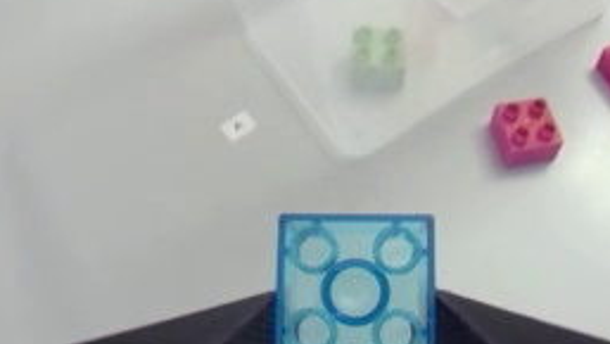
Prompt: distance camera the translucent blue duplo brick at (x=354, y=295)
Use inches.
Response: 4.0 in

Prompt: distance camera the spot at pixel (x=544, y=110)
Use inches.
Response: 10.8 in

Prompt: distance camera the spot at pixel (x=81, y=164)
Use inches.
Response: 12.9 in

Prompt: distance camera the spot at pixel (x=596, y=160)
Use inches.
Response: 11.0 in

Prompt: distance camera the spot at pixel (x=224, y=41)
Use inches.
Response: 14.2 in

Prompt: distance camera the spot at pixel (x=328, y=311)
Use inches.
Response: 4.0 in

